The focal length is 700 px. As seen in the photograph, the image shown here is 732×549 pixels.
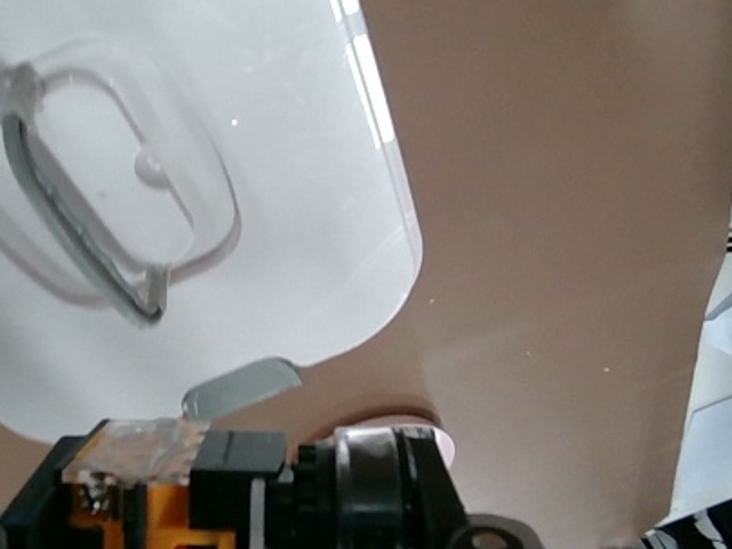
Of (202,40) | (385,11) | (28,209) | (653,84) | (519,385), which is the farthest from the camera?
(519,385)

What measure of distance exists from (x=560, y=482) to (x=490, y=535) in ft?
3.159

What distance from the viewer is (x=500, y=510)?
3.337 ft

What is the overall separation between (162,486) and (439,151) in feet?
1.386

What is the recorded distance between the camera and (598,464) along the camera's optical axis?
1.012 m

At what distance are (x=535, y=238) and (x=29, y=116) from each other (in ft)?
1.563

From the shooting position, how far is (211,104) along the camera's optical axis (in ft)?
0.843

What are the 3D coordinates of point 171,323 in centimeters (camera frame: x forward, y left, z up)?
(33.2, 9.4, -2.3)

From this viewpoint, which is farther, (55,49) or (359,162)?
(359,162)

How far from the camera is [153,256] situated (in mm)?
300

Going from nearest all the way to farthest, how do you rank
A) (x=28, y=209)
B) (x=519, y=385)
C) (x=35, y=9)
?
(x=35, y=9) → (x=28, y=209) → (x=519, y=385)

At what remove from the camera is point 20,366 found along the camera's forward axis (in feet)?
1.054

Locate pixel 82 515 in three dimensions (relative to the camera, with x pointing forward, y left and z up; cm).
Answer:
(12.7, 5.2, -4.4)

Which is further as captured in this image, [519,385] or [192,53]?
[519,385]

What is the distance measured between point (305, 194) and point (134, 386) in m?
0.141

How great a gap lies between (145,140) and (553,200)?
0.412 meters

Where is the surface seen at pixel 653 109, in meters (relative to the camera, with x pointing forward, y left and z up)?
(0.557, -0.220, 0.128)

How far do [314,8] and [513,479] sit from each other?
83.1 cm

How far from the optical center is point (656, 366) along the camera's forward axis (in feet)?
2.821

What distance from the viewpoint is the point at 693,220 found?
0.677m

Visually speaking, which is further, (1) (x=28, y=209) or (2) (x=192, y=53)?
(1) (x=28, y=209)

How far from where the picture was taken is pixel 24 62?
22.3 cm

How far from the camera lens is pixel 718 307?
2.656 ft
